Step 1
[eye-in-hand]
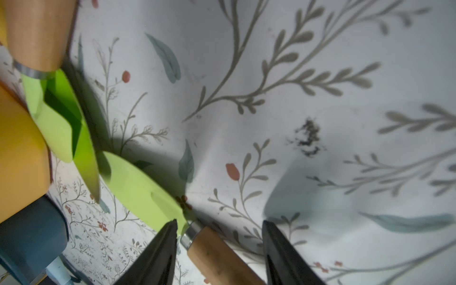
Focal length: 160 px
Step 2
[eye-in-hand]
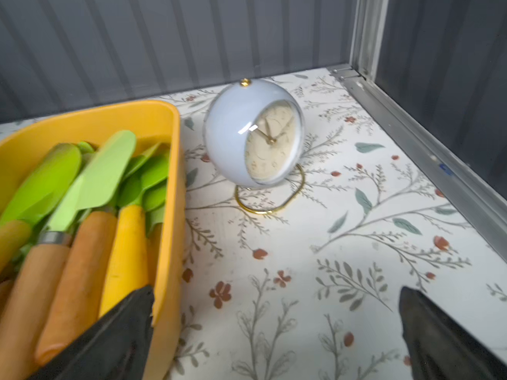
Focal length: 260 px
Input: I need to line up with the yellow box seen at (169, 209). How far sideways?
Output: left 7 cm
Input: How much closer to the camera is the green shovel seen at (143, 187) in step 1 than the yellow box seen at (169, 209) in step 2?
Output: 4 cm
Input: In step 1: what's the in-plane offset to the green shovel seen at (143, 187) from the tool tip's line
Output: left 6 cm; up 0 cm
